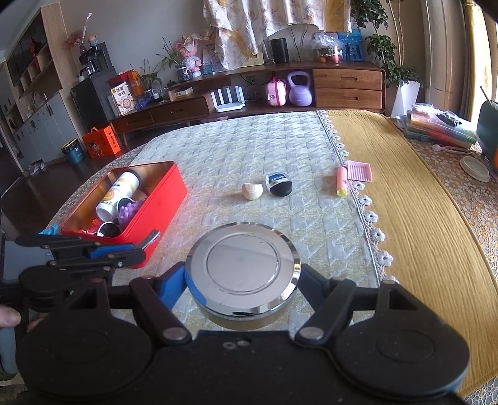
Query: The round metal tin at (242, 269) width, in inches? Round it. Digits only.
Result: 2
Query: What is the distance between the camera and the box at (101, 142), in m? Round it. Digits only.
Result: 2.04
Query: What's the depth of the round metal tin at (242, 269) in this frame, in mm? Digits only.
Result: 110
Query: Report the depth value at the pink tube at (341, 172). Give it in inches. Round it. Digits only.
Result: 13
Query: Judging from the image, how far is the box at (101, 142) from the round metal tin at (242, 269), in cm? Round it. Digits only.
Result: 257
